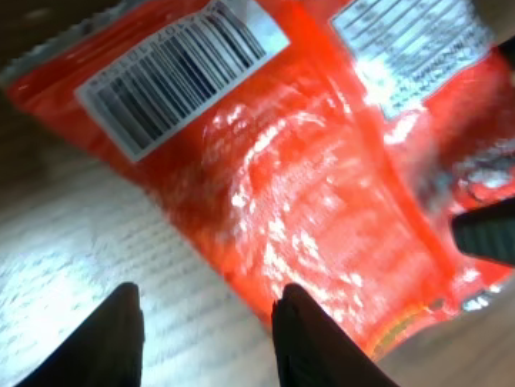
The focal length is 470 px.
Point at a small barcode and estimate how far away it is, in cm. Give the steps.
Location: (174, 74)
Opposite edges: (103, 127), (261, 9)
Size in the image = √((261 − 103)² + (127 − 9)²) = 197 px
Real size ≈ 4.3 cm
Distance from the camera = focal length × real size ÷ size in the image = 470 × 4.3 ÷ 197 = 10.3 cm
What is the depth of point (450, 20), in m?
0.122
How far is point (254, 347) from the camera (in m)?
0.161
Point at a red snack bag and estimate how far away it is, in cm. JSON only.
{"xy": [284, 87], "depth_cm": 10.8}
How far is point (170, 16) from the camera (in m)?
0.105
